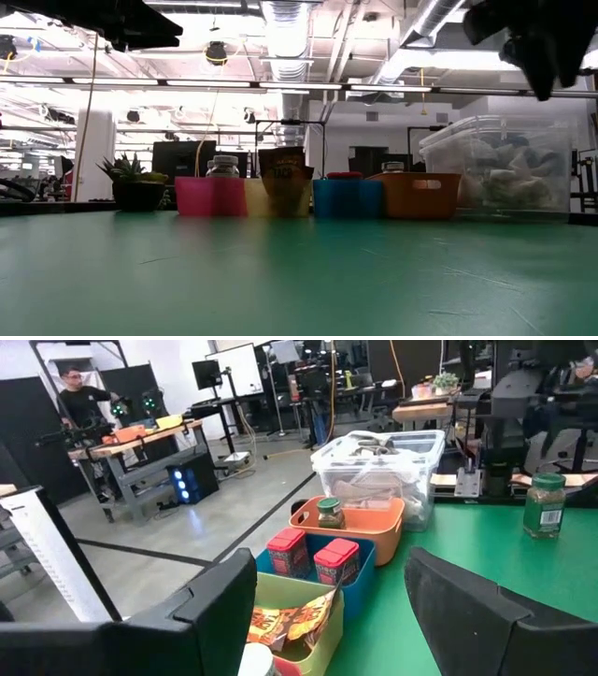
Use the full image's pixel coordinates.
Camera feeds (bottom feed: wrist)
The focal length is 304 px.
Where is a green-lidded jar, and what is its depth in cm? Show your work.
Position in the image: (544, 507)
Edge pixels: (540, 537), (549, 473)
Size in pixels = sqrt((549 - 540)^2 + (537 - 473)^2) = 65 px
Physical size ≈ 11.1 cm
Distance from the camera = focal length * physical size / size in pixels = 304 * 11.1 / 65 = 51.9 cm
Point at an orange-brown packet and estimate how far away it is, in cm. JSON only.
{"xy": [291, 619], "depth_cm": 40.6}
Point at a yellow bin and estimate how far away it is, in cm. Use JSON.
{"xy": [308, 639], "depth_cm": 36.5}
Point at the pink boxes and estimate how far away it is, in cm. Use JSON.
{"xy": [338, 562], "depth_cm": 43.9}
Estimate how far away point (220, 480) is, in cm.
411.7
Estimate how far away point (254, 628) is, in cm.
41.1
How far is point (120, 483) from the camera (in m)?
3.006
